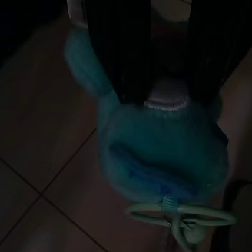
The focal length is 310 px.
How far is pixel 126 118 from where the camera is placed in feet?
0.314

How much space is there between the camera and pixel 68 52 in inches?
4.02

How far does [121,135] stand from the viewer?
0.320ft

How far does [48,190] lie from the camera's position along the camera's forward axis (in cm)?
61.4

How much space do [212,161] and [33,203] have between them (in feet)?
1.892

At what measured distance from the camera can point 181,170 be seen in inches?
3.82

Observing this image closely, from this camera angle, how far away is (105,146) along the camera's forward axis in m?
0.102

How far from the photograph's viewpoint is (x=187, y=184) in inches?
3.87

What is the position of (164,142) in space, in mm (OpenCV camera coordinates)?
(12, 5, 94)

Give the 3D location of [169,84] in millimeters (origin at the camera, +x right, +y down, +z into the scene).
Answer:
(12, -12, 89)

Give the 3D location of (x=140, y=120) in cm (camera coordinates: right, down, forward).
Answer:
(0.4, -0.2, 9.4)

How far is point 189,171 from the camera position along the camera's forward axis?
3.85 inches

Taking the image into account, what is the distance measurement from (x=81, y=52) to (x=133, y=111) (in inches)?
0.94

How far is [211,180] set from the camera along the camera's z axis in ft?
0.332

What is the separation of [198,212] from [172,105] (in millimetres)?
41

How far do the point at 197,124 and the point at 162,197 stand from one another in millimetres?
27
